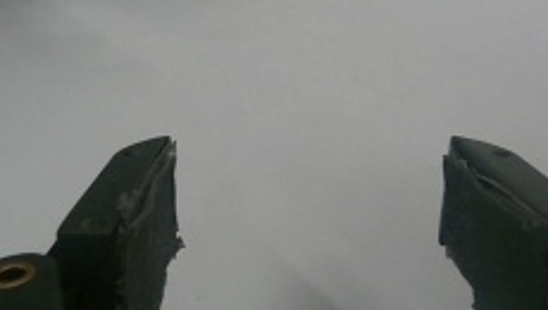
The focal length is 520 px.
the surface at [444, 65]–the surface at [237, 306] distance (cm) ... 13.4
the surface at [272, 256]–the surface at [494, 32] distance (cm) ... 15.2
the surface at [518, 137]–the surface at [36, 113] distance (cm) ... 18.1
